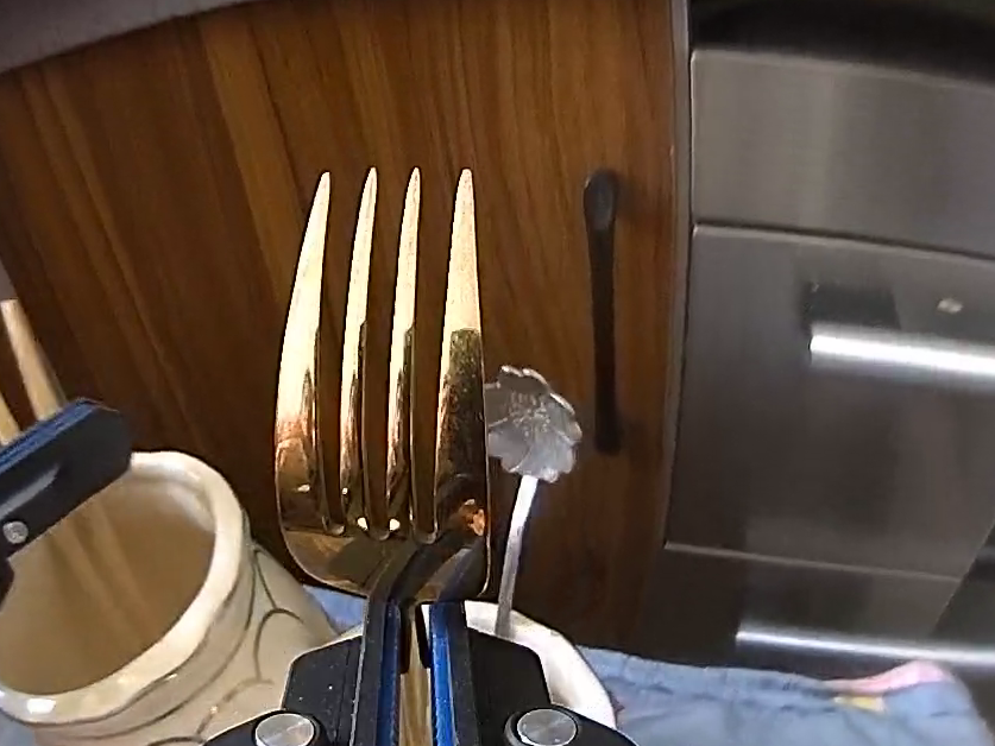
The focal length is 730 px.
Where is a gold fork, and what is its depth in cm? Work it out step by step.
Location: (401, 554)
Endpoints: (282, 527), (487, 517)
Span in pixels = √((487 - 282)² + (527 - 517)²) = 205 px
Actual span ≈ 3.5 cm
Depth = focal length · actual span / span in pixels = 730 · 3.5 / 205 = 12.5 cm
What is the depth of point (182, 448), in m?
0.542
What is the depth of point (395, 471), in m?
0.127
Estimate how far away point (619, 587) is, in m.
0.462
